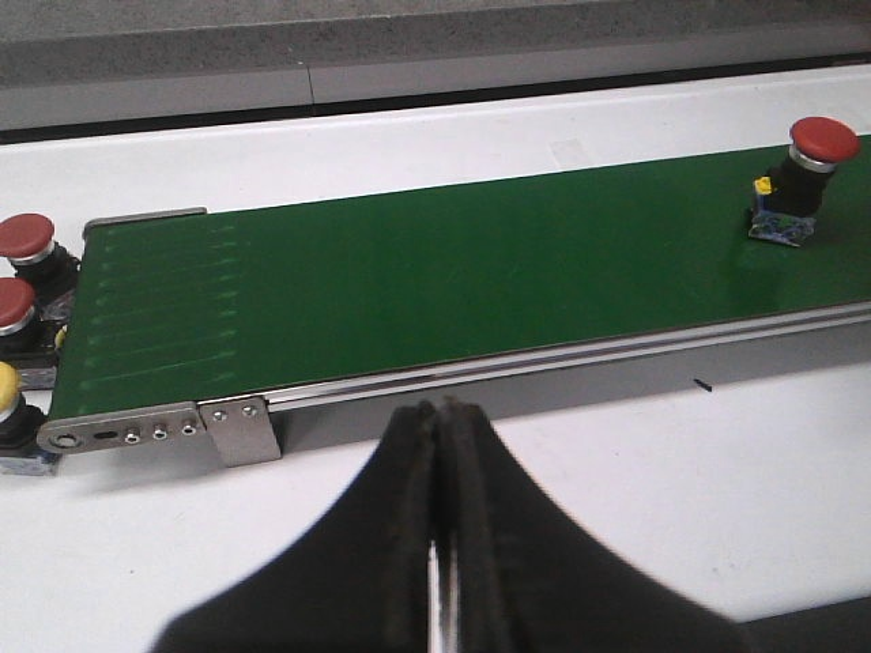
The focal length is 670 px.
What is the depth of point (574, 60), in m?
0.645
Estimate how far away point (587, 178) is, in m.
0.473
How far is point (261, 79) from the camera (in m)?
0.604
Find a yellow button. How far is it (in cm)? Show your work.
Pixel: (8, 395)
Edges: (10, 366), (10, 407)
Size in the image = 407 - 366 = 41 px
Real size ≈ 2.2 cm
Depth = focal length × real size / size in the image = 670 × 2.2 / 41 = 36.0 cm
